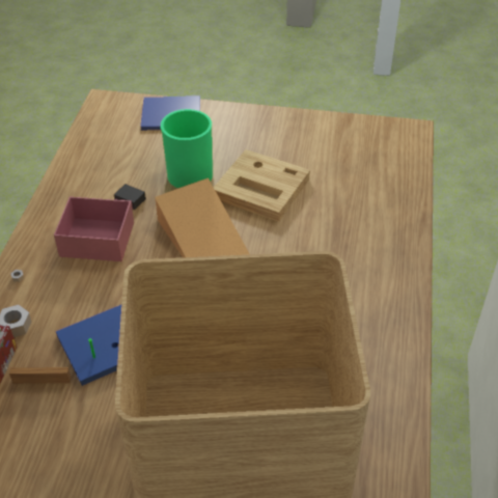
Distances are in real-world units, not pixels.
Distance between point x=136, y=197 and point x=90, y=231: 9.2cm
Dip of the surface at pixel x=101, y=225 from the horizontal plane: 2 degrees
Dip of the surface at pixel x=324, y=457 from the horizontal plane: 90 degrees
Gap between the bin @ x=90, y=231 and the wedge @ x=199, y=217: 3.7cm
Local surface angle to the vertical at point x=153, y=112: 90 degrees
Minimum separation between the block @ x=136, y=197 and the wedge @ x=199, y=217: 4.4cm
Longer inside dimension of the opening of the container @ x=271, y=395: 23.4cm
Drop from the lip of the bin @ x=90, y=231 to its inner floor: 4.4cm
